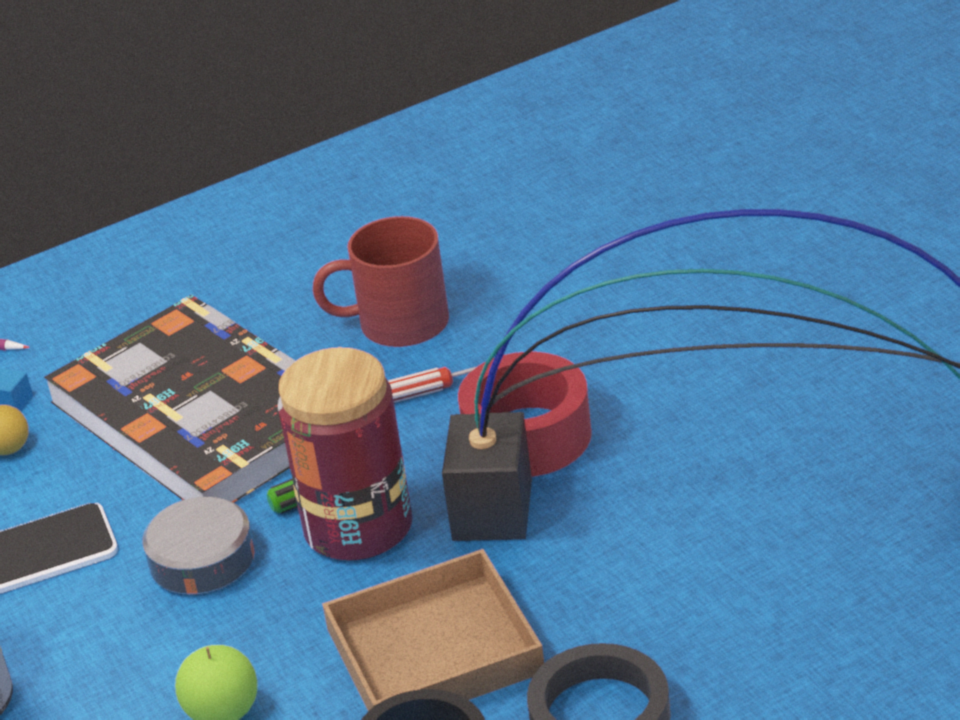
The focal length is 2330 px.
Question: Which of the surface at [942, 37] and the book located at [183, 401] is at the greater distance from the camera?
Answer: The surface at [942, 37].

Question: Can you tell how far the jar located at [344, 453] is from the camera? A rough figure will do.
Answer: About 1.8 metres.

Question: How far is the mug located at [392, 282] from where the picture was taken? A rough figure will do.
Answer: About 2.0 metres.

